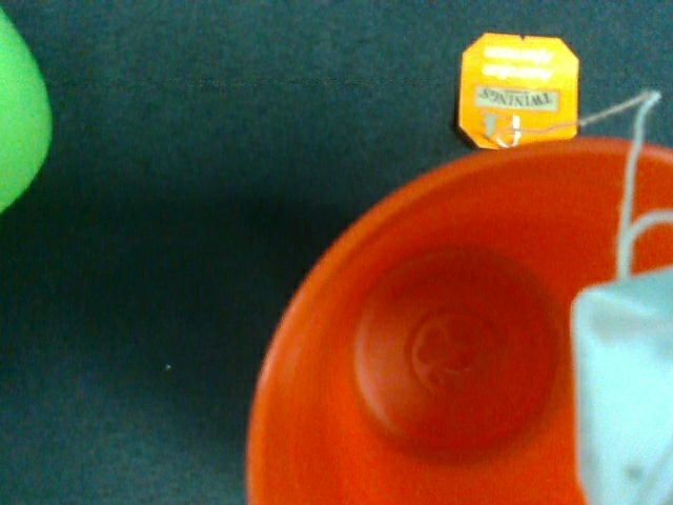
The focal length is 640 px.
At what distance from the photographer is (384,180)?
0.519 ft

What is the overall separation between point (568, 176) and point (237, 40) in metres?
0.10

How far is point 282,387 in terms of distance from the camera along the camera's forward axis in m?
0.08

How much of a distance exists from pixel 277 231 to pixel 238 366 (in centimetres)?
3.5

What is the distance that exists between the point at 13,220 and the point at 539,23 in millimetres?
138

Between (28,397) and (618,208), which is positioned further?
(28,397)

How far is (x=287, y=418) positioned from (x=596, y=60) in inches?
4.73

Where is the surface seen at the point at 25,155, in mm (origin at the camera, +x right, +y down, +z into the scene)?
(-66, -21, 136)

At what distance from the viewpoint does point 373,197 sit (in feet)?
0.52

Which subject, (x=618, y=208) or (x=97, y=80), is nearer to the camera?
(x=618, y=208)

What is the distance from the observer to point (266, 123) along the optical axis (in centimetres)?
15.8

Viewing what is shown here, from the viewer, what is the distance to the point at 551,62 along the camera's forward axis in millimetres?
157

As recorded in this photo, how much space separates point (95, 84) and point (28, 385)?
7.6cm

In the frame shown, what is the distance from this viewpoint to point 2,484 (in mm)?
160

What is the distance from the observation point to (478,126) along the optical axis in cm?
15.7

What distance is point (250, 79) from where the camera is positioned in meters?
0.16

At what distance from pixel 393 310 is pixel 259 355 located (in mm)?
35

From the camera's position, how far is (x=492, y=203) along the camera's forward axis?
101 mm

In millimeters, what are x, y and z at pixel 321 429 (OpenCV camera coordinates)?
(-3, 32, 116)

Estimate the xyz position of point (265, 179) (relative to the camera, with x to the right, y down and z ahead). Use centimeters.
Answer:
(-1.8, -1.8, 15.9)
